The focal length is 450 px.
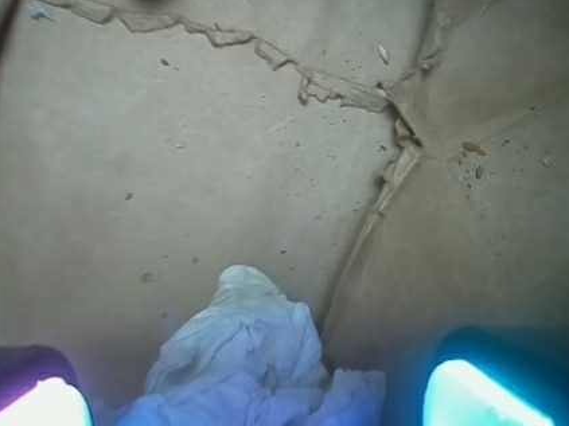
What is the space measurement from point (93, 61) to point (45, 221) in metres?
0.041

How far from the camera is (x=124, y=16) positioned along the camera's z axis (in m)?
0.105

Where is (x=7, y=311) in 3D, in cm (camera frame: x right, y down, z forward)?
(-6.7, 2.4, 10.0)

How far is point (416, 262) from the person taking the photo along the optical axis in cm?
10.9

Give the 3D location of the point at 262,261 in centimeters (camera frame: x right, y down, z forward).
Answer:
(-0.5, 1.2, 10.7)

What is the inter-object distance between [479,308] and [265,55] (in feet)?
0.264

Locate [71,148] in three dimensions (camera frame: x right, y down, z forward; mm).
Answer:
(-52, -16, 104)

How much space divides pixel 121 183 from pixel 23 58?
40 millimetres

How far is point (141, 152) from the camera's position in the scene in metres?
0.106

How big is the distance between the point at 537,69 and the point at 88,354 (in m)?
0.127

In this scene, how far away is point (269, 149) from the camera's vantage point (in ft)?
0.357

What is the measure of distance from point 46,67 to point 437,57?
0.095 meters

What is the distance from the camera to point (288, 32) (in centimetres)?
10.9

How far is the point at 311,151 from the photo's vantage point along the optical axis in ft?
0.360

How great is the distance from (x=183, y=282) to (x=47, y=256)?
3.4 centimetres

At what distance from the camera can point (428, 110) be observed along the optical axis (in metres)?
0.109

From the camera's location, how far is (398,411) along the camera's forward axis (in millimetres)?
106

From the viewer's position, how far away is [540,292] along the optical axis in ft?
0.366
